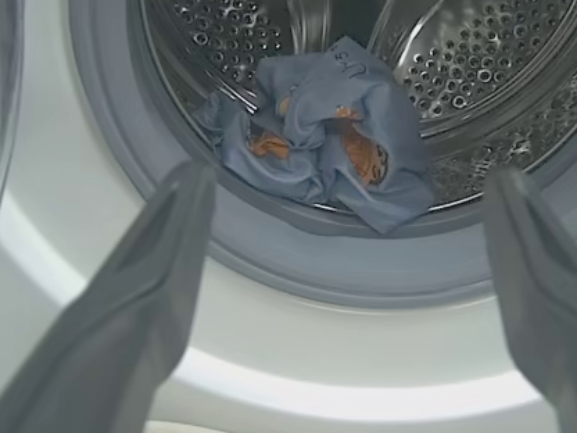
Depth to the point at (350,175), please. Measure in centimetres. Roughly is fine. 46 cm
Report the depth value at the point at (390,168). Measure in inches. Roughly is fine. 18 in
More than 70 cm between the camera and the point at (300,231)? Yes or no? no
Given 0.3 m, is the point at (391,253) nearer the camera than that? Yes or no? no
